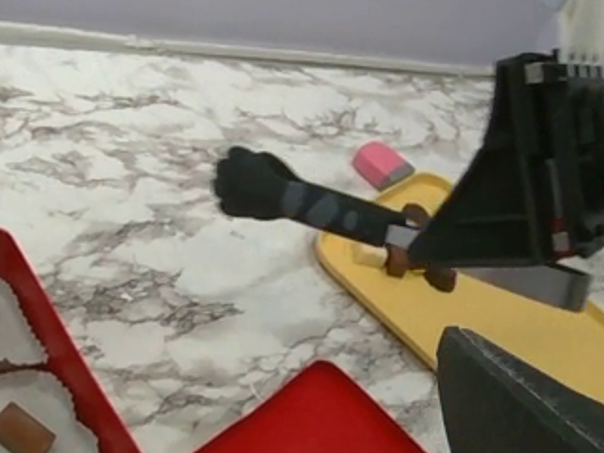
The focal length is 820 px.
Please report the distance between the lens and the spot at pixel x=433, y=4.
Answer: 39.4 inches
the spot at pixel x=42, y=448 vs the spot at pixel x=93, y=297, which is further away
Answer: The spot at pixel x=93, y=297
Using depth, how far is the spot at pixel x=93, y=297 from the spot at pixel x=335, y=197?
Answer: 8.4 inches
How big is the depth gap between the spot at pixel x=89, y=244 and the spot at pixel x=335, y=197?
Answer: 5.6 inches
Estimate the distance from the camera to the spot at pixel x=287, y=189.
Answer: 18.9 inches
How much distance separates the camera from the spot at pixel x=240, y=165?
Answer: 19.2 inches
how far apart the spot at pixel x=42, y=448 and the spot at pixel x=89, y=244
Answer: 7.6 inches
